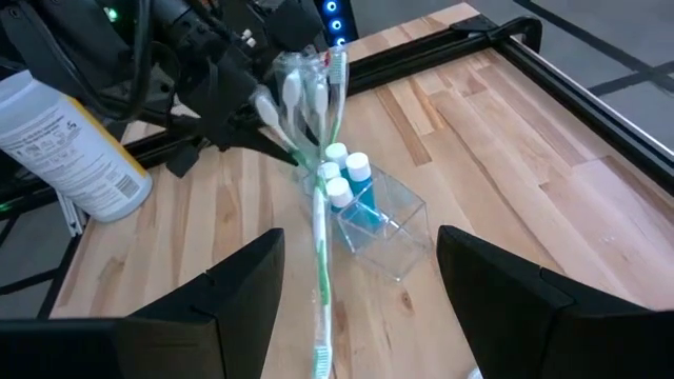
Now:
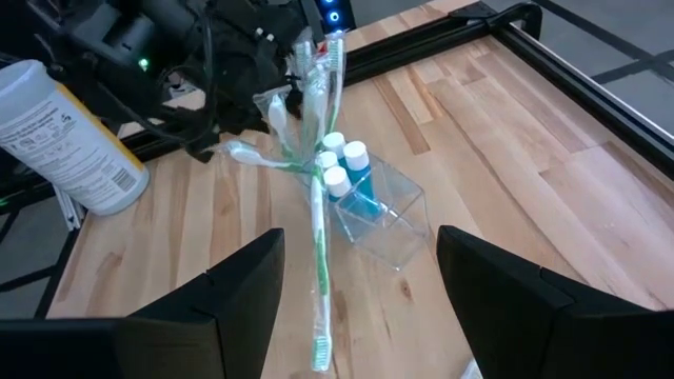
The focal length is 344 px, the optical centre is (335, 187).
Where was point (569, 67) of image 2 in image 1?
[569, 81]
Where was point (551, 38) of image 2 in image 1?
[549, 49]
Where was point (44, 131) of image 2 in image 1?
[50, 138]
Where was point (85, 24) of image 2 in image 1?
moved
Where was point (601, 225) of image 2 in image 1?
[601, 239]
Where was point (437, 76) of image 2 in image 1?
[439, 87]
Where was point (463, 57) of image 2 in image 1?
[465, 69]
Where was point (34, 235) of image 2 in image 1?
[33, 238]
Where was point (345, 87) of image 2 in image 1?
[348, 98]
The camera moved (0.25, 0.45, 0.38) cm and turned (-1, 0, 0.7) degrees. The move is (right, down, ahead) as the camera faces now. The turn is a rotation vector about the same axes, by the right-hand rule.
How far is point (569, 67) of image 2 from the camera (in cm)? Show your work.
Match in image 1: (569, 81)
Lens distortion: small
Corrected for the turn = (569, 81) rotated by (1, 0, -0.7) degrees = (569, 72)
Shift in y = 72 - 67 = 5 px, too small to triangulate
Depth by eye ≈ 43.9 cm
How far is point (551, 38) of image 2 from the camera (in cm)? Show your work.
Match in image 1: (549, 49)
Lens distortion: small
Corrected for the turn = (549, 49) rotated by (1, 0, -0.7) degrees = (549, 39)
Shift in x = 549 - 551 = -2 px, too small to triangulate
Depth by eye ≈ 184.1 cm
